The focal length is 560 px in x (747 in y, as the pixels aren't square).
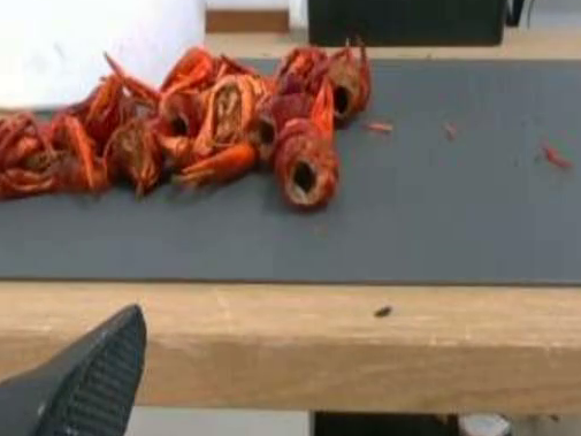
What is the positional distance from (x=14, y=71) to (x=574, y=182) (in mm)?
381

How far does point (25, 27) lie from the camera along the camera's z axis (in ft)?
1.32

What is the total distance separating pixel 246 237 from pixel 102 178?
8.7 centimetres

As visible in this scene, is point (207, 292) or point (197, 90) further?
point (197, 90)

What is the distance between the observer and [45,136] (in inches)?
11.50

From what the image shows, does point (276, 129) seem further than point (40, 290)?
Yes

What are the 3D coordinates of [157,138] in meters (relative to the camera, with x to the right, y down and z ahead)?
(-0.069, -0.031, 0.302)

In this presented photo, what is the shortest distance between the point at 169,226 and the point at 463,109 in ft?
0.84

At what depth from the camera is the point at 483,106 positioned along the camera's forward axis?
43.5 centimetres

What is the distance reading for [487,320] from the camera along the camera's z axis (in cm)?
21.7

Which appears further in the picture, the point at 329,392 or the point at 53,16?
the point at 53,16

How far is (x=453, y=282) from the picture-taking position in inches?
9.25

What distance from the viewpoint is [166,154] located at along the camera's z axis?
0.997 feet

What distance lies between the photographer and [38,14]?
15.65 inches

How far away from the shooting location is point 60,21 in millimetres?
400

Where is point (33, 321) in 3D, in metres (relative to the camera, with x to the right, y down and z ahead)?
(-0.097, 0.030, 0.217)

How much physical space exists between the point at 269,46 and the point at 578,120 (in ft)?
1.31

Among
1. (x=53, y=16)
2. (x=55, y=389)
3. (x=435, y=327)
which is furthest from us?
(x=53, y=16)

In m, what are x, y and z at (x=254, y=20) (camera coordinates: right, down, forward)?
(-0.050, -0.215, 0.830)

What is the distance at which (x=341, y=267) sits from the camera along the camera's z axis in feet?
0.81

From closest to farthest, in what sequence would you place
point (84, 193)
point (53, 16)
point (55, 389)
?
point (55, 389), point (84, 193), point (53, 16)

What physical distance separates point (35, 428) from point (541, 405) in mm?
188

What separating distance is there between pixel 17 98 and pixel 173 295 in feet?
0.86
